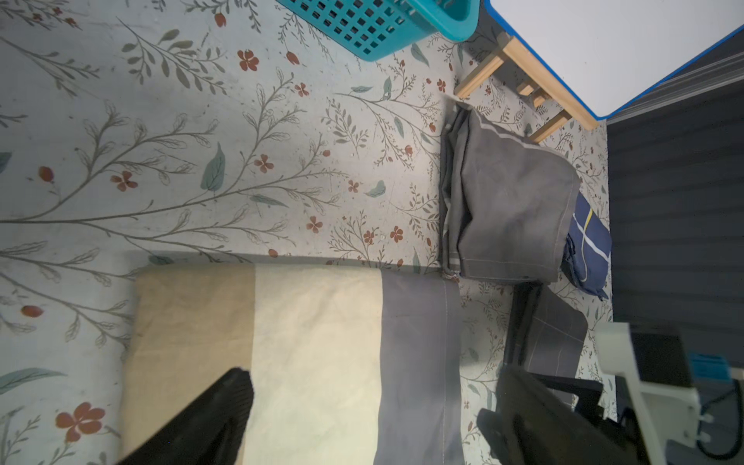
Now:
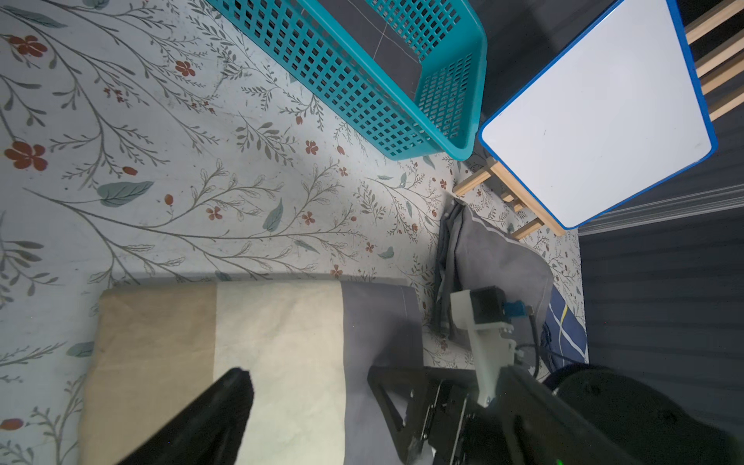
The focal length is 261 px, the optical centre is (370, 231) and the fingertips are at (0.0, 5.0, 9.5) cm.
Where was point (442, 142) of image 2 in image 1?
[433, 15]
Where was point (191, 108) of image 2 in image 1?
[34, 23]
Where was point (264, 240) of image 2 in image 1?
[207, 204]
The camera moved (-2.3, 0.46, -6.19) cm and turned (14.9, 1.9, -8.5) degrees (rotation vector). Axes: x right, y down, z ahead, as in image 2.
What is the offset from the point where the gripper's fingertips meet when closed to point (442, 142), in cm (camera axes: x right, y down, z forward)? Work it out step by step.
Same point in image 1: (433, 15)
Lens distortion: small, but non-square pixels can throw off triangulation
Depth by eye ≈ 27.0 cm
Right of the camera ≈ 7.4 cm
Down from the camera ≈ -8.7 cm
From the fingertips = (right, down, depth) - fingertips = (7.4, -8.7, 27.0) - (0.0, 5.0, 9.5) = (7.4, -13.7, 17.5) cm
Is that point where the fingertips would close? no
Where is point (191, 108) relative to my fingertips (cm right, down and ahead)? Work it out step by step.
Same point in image 1: (34, 23)
Lens distortion: small
With the camera's turn undone = (34, 23) rotated by (-14.9, -1.9, 8.5) degrees = (96, 72)
Parallax in x = 96 - 191 = -95 px
Pixels from centre = 96 - 370 = -274 px
Depth = (focal length * move right - pixels from centre * move ahead) / parallax = (261 * (-2.3) - (-274) * (-6.19)) / (-95) = (-600.3 - 1696.06) / (-95) = -2296.36 / (-95) = 24.2 cm
Right of the camera ≈ -16.7 cm
Down from the camera ≈ -10.7 cm
From the fingertips = (right, down, depth) - fingertips = (-16.7, -10.7, 24.2) - (0.0, 5.0, 9.5) = (-16.7, -15.7, 14.7) cm
Is that point where the fingertips would close? no
